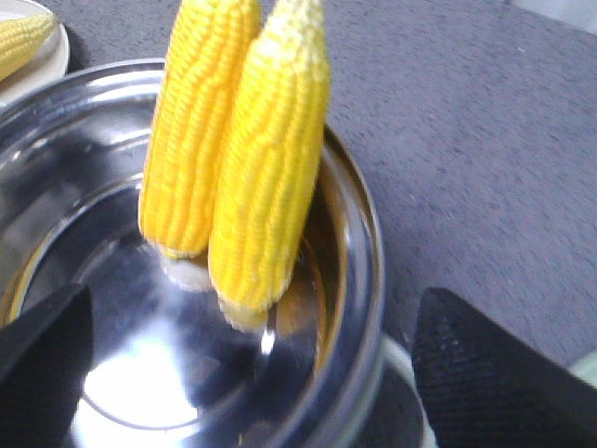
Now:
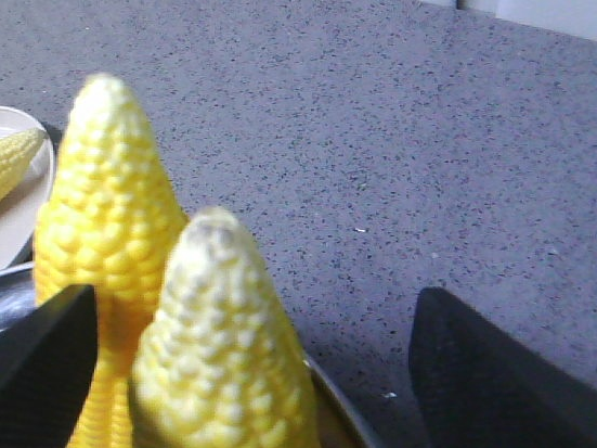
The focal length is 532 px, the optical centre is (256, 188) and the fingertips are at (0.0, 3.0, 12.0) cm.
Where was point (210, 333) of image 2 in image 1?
[304, 17]
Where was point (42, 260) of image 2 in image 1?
[194, 14]
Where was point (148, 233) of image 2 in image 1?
[251, 3]
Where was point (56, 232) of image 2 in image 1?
out of view
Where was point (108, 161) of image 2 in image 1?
out of view
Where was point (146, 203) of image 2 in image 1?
out of view
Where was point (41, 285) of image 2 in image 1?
[186, 31]
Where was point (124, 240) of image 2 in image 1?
[241, 4]
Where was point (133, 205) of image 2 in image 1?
out of view
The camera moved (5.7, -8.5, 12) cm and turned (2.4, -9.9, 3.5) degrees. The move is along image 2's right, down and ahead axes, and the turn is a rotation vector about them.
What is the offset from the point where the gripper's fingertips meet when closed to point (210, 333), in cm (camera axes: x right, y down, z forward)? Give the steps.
Match in image 1: (304, 17)
Lens distortion: small
Corrected for the turn = (304, 17) rotated by (-2.4, 9.9, -3.5) degrees = (388, 31)
Parallax in y = 31 − 333 = -302 px
Pixels from centre = 31 − 188 = -157 px
Depth = (focal length × move down − pixels from centre × move ahead) / parallax = (532 × (-8.5) − (-157) × 12) / (-302) = (-4522 − (-1884)) / (-302) = -2638 / (-302) = 8.7 cm
Right of the camera = (x − centre x) × depth / focal length = (210 − 256) × 8.7 / 532 = -0.8 cm
Down from the camera = (y − centre y) × depth / focal length = (333 − 188) × 8.7 / 532 = 2.4 cm
From the fingertips = (right, down, depth) − fingertips = (-0.8, 2.4, 8.7) − (0.0, 3.0, 12.0) = (-0.8, -0.6, -3.3) cm
Would closing now pinch that exact spot? maybe
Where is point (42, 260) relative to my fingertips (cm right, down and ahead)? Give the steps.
Match in image 1: (194, 14)
Lens distortion: small
Corrected for the turn = (194, 14) rotated by (-2.4, 9.9, -3.5) degrees = (277, 41)
Parallax in x = 277 − 42 = 235 px
Pixels from centre = 277 − 256 = 21 px
Depth = (focal length × move right − pixels from centre × move ahead) / parallax = (532 × 5.7 − 21 × 12) / 235 = (3032.4 − 252) / 235 = 2780.4 / 235 = 11.8 cm
Right of the camera = (x − centre x) × depth / focal length = (42 − 256) × 11.8 / 532 = -4.7 cm
Down from the camera = (y − centre y) × depth / focal length = (260 − 188) × 11.8 / 532 = 1.6 cm
From the fingertips = (right, down, depth) − fingertips = (-4.7, 1.6, 11.8) − (0.0, 3.0, 12.0) = (-4.7, -1.4, -0.2) cm
Would closing now pinch that exact spot? maybe
